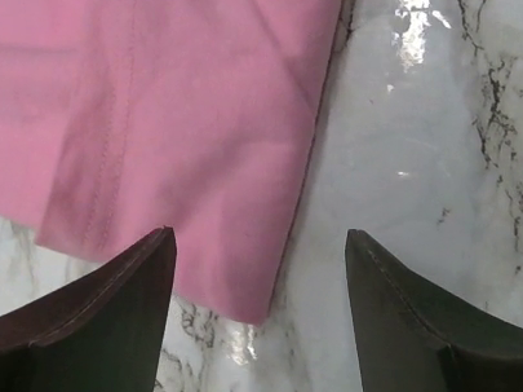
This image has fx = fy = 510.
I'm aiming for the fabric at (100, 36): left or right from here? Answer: left
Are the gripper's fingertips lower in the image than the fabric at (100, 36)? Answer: yes
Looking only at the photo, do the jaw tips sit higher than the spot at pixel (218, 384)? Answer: yes
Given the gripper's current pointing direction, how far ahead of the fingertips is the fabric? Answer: ~2.7 in
